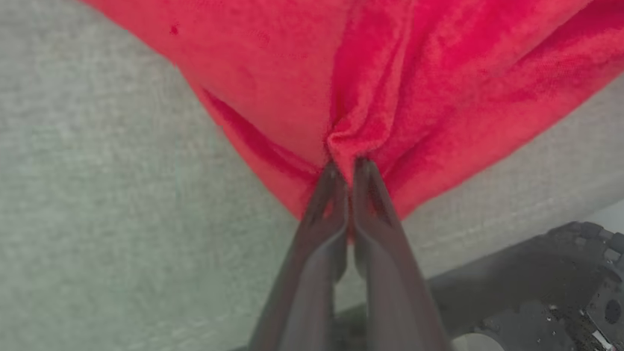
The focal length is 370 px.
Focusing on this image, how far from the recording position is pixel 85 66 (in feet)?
0.32

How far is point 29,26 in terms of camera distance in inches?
3.70

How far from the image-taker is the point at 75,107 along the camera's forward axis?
101mm

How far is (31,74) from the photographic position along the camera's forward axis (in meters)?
0.10

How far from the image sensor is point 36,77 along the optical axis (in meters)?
0.10

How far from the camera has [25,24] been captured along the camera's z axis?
0.307 ft

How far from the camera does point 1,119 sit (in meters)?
0.10

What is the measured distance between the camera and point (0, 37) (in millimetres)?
93

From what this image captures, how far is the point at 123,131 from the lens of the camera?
4.06 inches
